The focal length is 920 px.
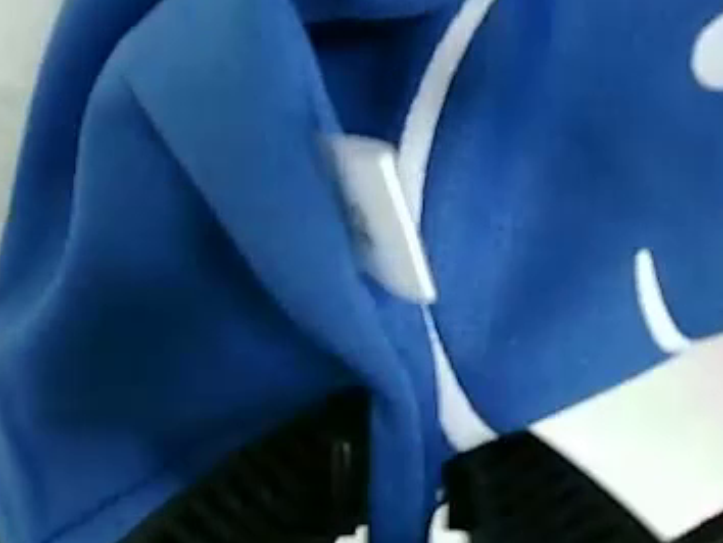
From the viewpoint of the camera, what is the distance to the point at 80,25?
0.121 m

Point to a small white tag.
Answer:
(380, 215)

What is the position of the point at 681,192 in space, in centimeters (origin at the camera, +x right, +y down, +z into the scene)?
(5.3, -1.3, 15.1)

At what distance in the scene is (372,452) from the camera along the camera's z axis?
0.421ft

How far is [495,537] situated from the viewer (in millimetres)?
101

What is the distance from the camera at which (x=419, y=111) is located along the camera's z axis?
0.133 meters

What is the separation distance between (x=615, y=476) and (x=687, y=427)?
0.78 inches

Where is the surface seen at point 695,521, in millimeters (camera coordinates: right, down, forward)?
(80, 60, 215)

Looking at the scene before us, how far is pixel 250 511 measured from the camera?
0.350 feet

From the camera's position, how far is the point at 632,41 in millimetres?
136

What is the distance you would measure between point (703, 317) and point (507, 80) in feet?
0.205

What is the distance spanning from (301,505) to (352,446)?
0.055 feet

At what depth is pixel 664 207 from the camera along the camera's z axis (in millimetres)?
152

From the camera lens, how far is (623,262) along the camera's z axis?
15.8 cm

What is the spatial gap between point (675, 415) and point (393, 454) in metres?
0.090
